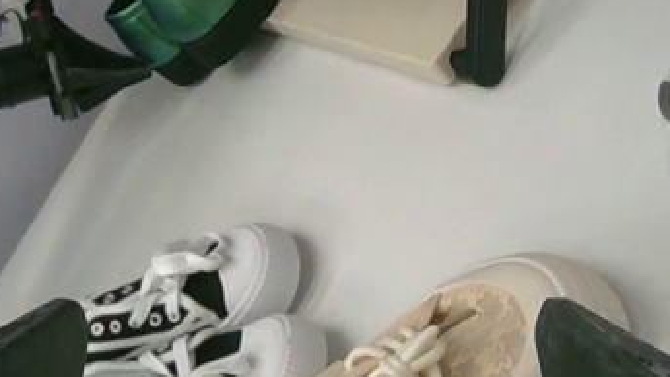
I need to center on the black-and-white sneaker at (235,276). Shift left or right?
left
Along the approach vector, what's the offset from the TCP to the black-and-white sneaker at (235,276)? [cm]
22.0
